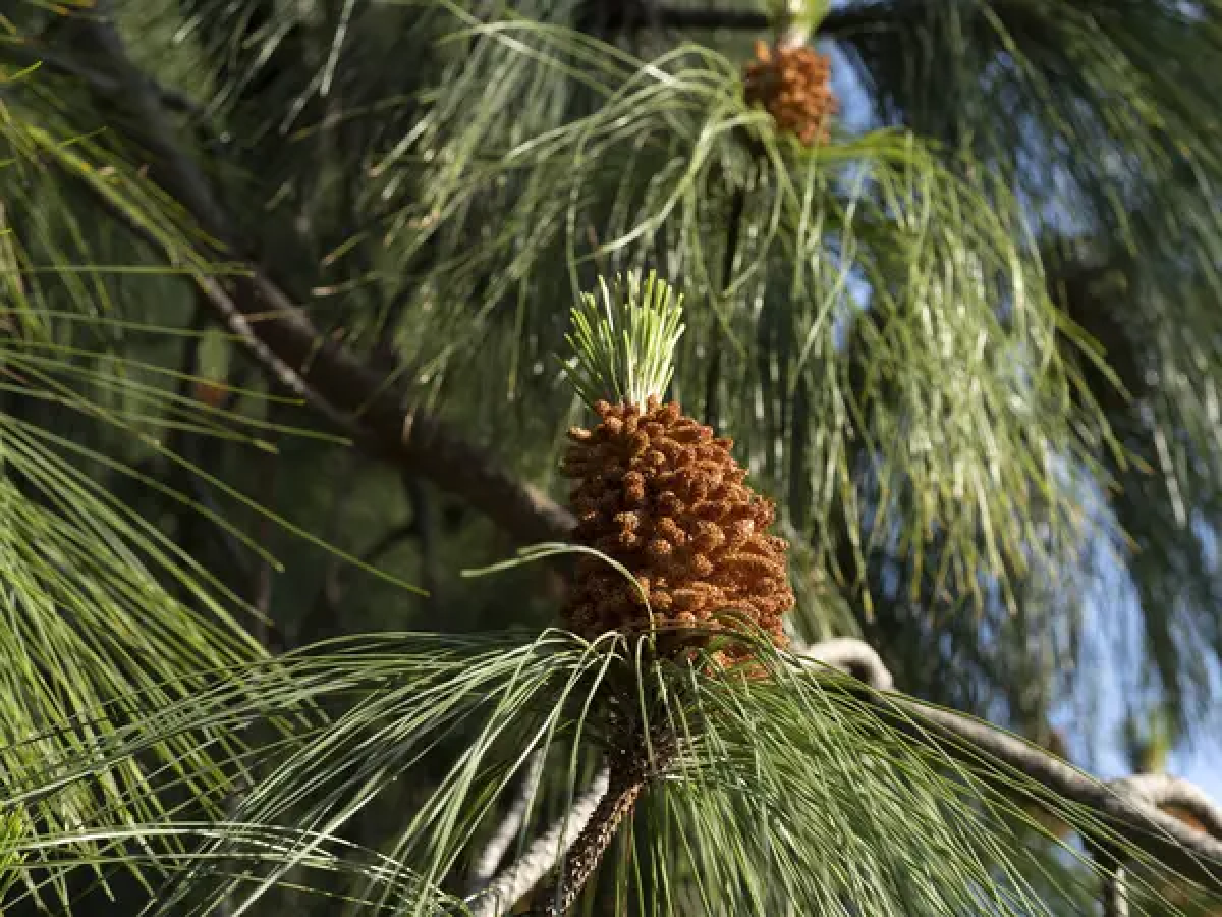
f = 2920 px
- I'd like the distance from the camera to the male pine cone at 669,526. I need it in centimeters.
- about 78.9 cm
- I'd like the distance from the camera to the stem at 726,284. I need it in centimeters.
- about 125.0 cm
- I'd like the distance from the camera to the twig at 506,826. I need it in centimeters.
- about 98.6 cm
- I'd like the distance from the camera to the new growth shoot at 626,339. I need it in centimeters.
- about 82.2 cm
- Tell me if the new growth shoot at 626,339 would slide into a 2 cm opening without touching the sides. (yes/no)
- no
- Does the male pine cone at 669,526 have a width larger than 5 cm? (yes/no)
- yes
